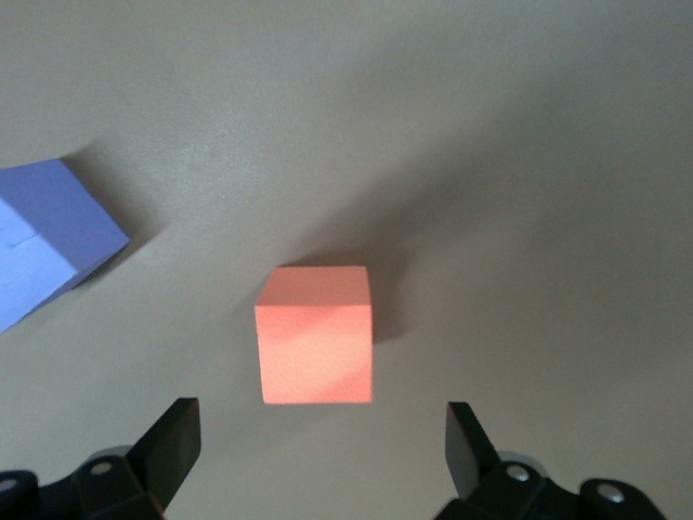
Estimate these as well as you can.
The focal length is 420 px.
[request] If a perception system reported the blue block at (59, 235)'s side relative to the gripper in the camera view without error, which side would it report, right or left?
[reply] left
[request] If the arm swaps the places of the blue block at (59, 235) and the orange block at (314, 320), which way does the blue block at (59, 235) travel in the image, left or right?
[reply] right
